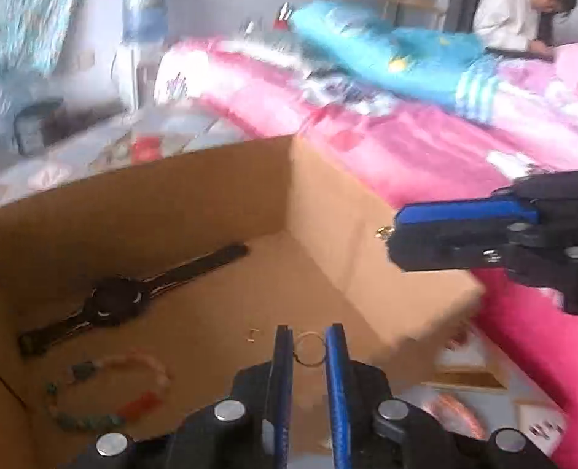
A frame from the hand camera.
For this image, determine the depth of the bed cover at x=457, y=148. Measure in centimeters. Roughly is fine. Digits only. 55
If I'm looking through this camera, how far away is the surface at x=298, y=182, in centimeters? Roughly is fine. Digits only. 36
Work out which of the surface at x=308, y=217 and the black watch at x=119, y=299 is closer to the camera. black watch at x=119, y=299
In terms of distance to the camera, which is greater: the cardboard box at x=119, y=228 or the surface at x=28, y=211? cardboard box at x=119, y=228
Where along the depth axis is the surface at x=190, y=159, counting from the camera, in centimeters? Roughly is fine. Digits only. 30
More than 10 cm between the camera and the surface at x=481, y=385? Yes
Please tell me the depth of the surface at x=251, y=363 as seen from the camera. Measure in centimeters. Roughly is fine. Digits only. 27
